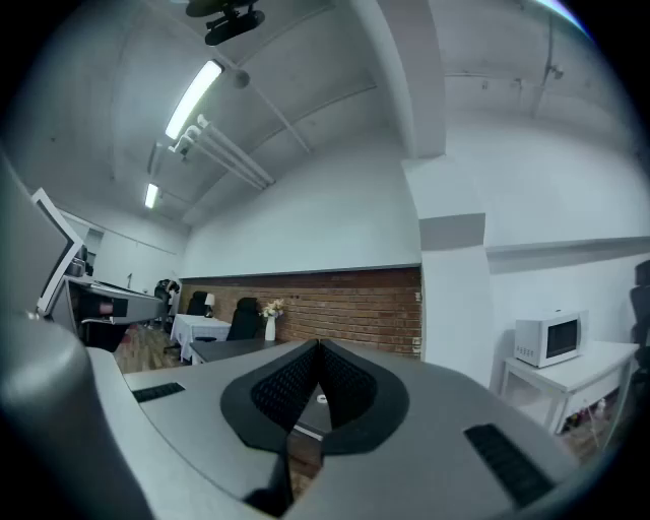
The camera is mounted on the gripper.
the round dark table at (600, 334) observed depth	No round dark table in this image
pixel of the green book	No green book in view
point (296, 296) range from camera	1.47 metres
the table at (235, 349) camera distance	0.93 metres
